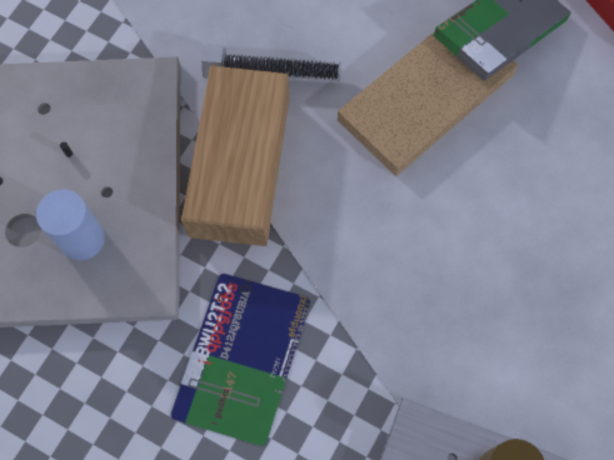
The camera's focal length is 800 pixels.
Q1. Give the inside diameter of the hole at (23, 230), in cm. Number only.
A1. 2.0

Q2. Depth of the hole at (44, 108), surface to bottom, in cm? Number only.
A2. 0.4

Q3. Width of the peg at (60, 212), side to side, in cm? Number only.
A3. 2.5

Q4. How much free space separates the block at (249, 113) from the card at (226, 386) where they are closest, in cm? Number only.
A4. 1.8

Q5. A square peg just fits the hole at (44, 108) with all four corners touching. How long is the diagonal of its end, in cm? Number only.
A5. 0.8

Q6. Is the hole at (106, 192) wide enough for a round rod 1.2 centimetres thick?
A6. Nope.

